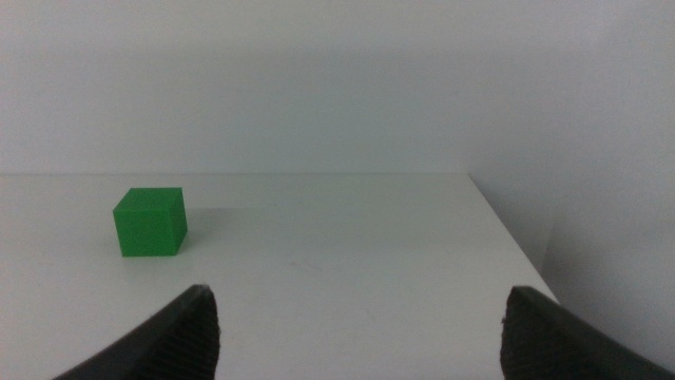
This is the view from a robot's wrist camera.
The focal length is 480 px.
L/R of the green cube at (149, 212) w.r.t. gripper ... Left
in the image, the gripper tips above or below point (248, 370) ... Above
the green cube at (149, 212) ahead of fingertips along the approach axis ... 31.0 centimeters
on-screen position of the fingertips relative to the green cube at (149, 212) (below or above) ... Below
